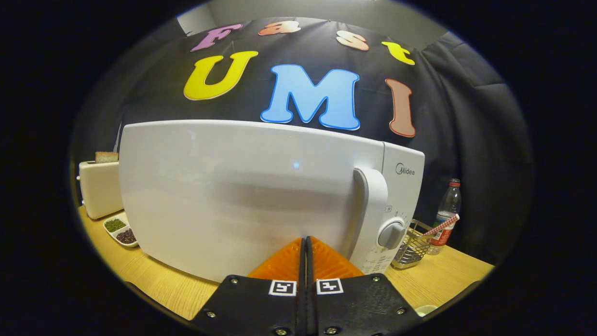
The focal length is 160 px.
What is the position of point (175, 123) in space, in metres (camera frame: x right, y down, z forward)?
(-0.115, -0.050, 0.109)

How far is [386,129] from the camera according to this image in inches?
19.82

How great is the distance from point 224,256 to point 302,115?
0.482 metres

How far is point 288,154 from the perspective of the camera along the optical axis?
12.5 centimetres

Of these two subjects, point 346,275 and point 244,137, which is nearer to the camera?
point 346,275

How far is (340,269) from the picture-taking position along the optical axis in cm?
7.9

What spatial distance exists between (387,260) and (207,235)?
22.7 centimetres

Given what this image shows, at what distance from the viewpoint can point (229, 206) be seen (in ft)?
0.404

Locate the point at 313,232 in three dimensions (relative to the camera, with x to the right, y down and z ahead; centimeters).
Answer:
(1.4, 6.8, 13.3)

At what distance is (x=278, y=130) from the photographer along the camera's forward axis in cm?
12.2

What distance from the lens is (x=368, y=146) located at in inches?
5.28

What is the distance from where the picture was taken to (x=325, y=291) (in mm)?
52

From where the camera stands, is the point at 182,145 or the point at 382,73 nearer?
the point at 182,145

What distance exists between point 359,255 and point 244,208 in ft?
0.373

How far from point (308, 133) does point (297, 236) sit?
105 mm

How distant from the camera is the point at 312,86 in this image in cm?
49.7

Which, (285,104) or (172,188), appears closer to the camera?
(172,188)

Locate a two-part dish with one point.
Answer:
[121,231]
